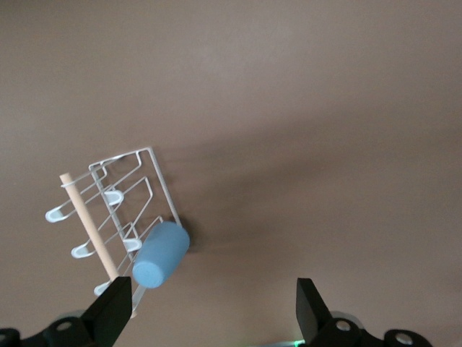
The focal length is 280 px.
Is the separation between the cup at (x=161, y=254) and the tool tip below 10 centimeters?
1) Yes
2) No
2
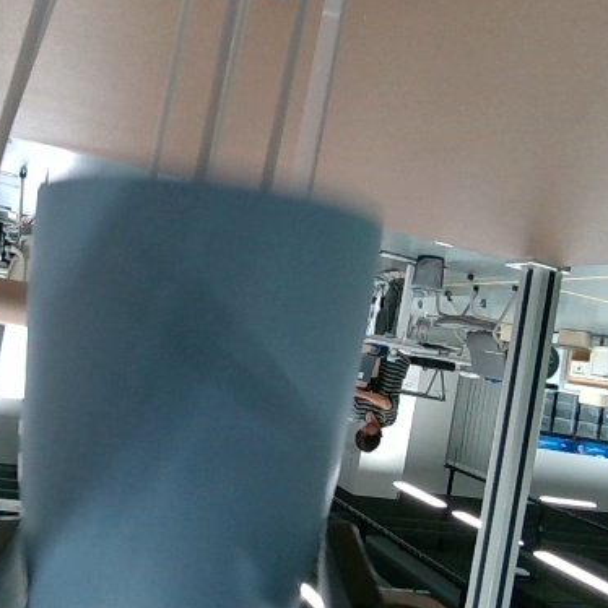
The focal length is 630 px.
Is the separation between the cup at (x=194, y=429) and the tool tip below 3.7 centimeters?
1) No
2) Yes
1
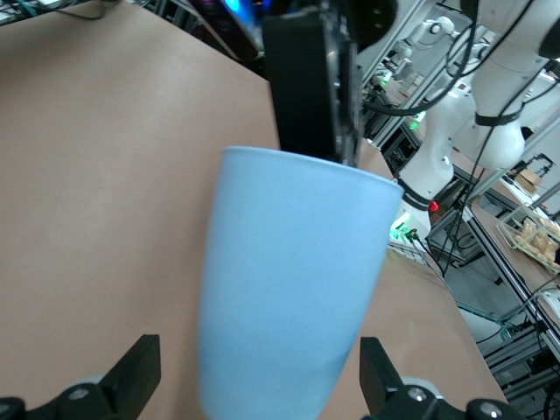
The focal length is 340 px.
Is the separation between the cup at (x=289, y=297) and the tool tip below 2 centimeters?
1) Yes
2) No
2
